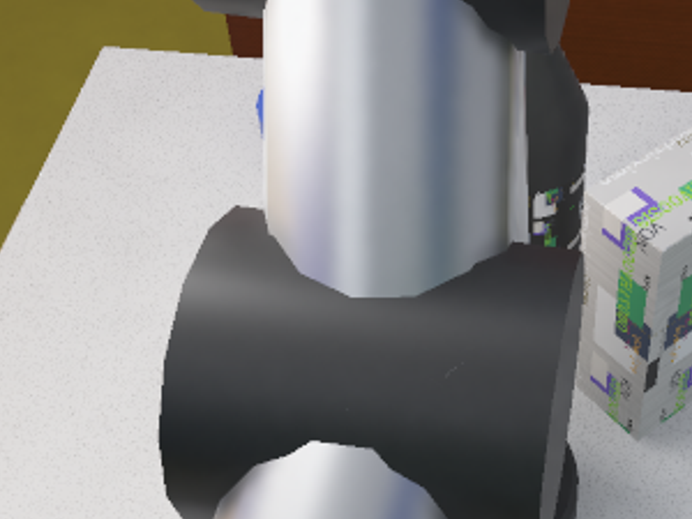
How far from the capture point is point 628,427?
83.1 centimetres

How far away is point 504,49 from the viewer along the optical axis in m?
0.407

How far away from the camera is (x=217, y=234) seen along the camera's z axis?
16.55 inches

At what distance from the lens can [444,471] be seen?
0.384 metres

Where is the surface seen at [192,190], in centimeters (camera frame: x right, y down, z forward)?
(-11.1, -5.1, 102.6)

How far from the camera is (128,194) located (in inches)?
40.45

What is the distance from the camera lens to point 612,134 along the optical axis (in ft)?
3.392

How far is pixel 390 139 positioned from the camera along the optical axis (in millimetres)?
392

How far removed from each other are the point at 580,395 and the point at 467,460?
0.494m

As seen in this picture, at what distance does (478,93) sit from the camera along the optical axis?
0.399 metres

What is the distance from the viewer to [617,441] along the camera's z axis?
0.832m

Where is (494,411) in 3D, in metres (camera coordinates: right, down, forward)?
(0.042, 0.044, 0.378)

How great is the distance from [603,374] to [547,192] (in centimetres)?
12.9

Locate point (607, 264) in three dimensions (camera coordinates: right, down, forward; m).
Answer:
(0.151, 0.003, 0.755)
